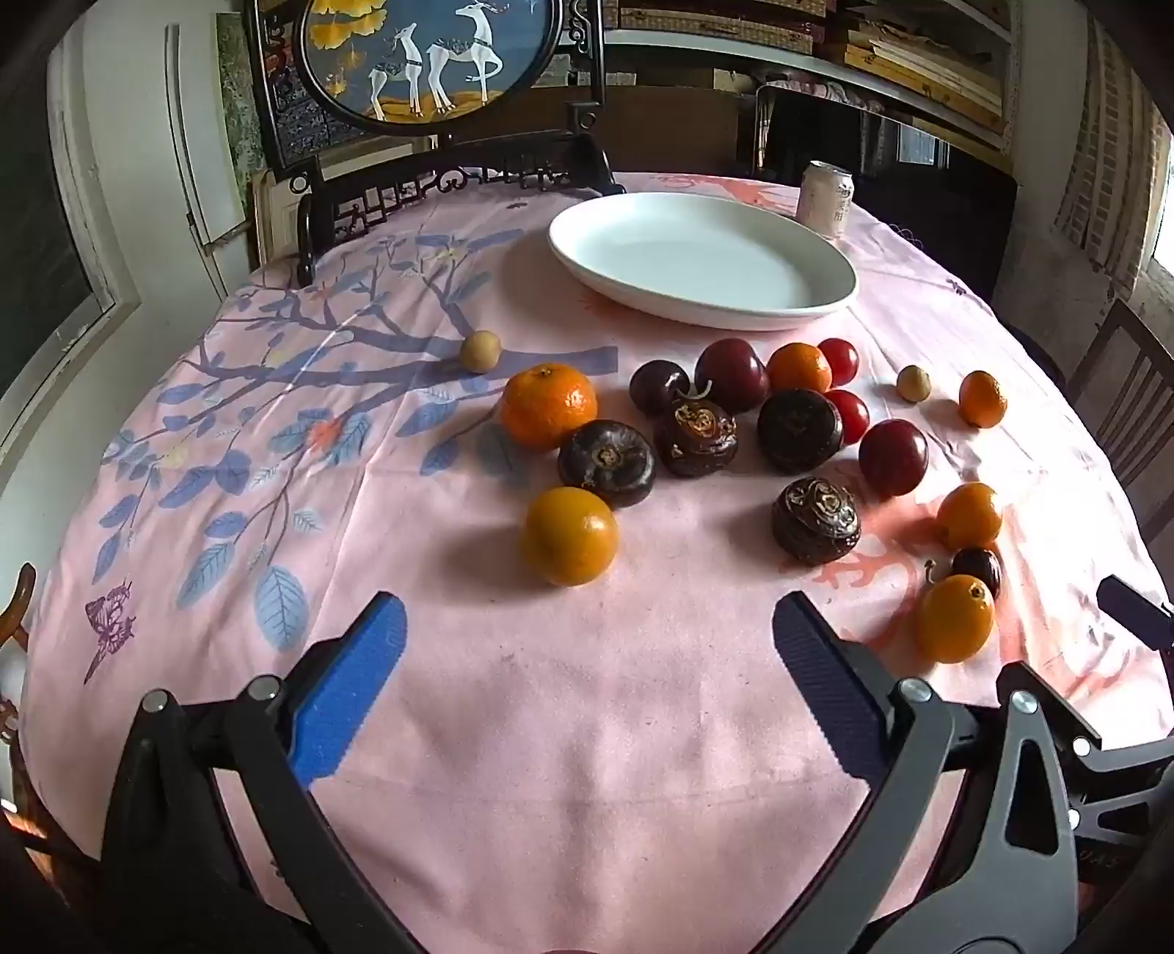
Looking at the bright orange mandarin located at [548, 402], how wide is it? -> 44mm.
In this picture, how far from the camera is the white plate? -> 356mm.
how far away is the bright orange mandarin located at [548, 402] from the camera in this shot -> 198mm.
